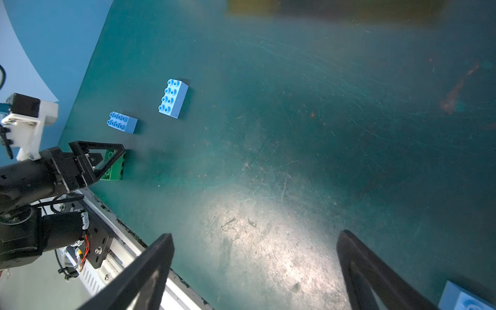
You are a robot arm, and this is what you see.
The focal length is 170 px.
the studded blue brick at column 176, row 89 how wide
Answer in millimetres. about 37 mm
Using depth, how far is the studded blue brick at column 176, row 89 from the green lego at column 112, row 175 in millimetres? about 209 mm
Give me a length estimate for the studded blue brick at column 176, row 89. Answer in millimetres. about 63 mm
